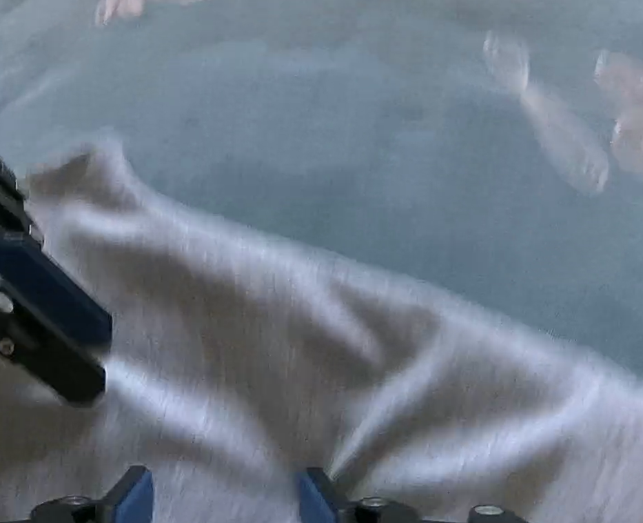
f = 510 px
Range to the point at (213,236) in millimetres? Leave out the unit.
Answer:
204
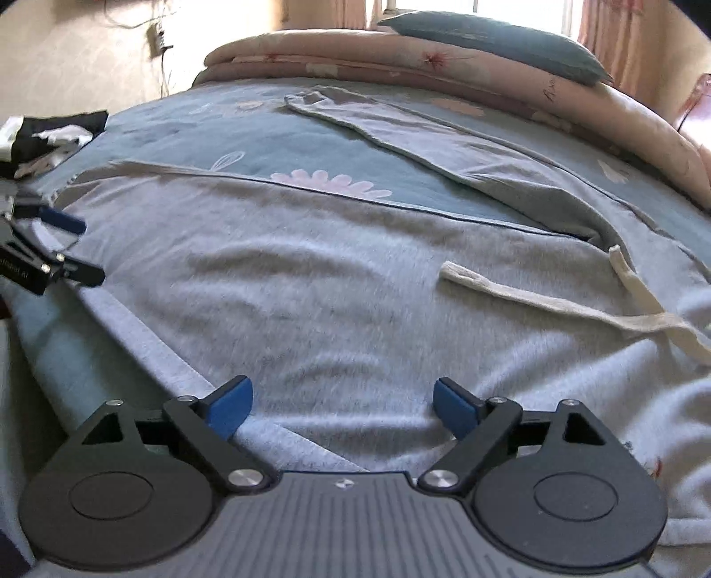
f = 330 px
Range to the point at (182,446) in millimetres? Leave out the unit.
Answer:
72
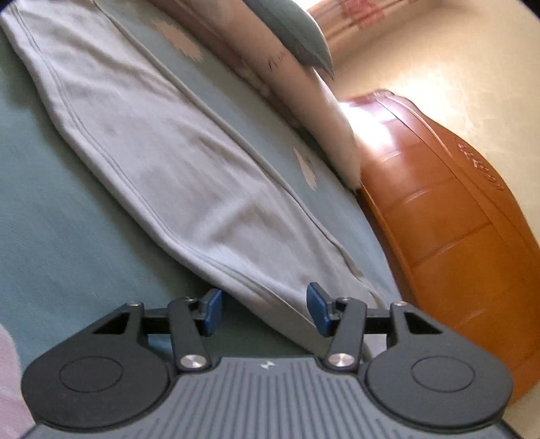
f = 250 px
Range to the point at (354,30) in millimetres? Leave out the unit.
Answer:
1620
